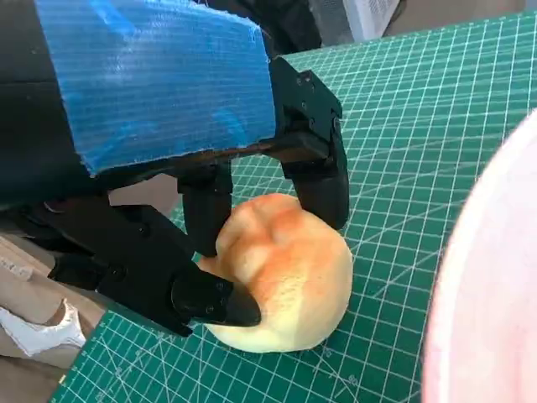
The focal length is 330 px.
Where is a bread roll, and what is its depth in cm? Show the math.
Location: (277, 249)
Endpoints: (233, 347), (318, 217)
Apparent size = sqrt((318 - 233)^2 + (347 - 217)^2) = 155 px
True size ≈ 6.2 cm
Depth = focal length * true size / apparent size = 330 * 6.2 / 155 = 13.2 cm
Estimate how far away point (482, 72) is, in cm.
21.3
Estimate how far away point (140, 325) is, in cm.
20.9
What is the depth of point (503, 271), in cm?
6.5
